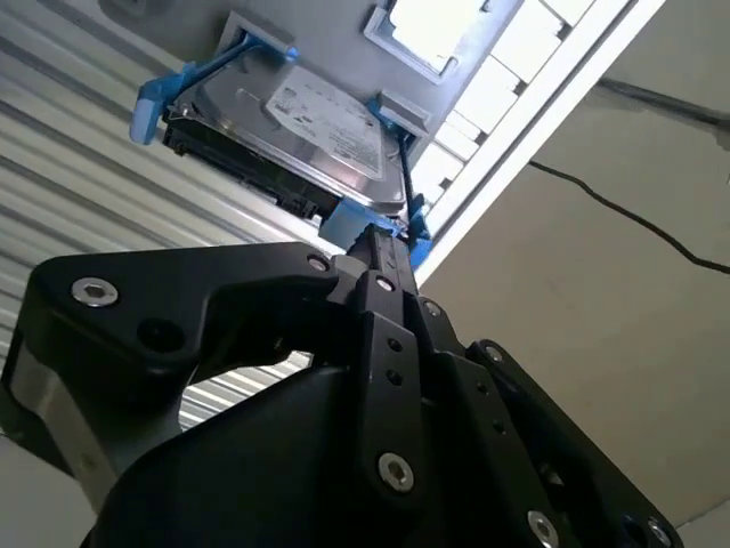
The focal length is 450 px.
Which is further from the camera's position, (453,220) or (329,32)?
(453,220)

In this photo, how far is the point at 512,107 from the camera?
1.025 ft

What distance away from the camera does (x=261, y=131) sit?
0.172m

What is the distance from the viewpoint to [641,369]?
1701mm

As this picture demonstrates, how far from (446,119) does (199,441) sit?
29.5 cm

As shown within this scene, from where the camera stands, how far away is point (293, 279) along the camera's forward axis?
10.2cm

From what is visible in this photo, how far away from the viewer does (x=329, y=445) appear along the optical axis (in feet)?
0.243

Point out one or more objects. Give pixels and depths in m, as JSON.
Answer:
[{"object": "fixture", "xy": [245, 27], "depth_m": 0.253}, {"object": "disk", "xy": [308, 121], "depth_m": 0.202}, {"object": "blue bracket", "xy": [160, 96], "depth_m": 0.149}, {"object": "desk slats", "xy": [91, 182], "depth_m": 0.339}]

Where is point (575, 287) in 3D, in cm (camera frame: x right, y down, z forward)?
(69.0, 5.0, 146.3)

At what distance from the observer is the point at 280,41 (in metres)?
0.256

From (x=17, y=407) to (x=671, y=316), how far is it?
1869 mm

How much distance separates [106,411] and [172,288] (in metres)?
0.023

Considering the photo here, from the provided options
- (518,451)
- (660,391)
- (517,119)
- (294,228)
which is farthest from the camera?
(660,391)

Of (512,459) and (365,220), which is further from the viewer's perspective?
(365,220)

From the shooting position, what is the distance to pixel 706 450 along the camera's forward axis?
1990mm

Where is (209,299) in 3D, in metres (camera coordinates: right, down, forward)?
(-0.029, 0.005, 0.084)

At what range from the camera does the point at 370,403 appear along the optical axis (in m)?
0.076

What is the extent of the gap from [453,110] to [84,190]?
281 mm
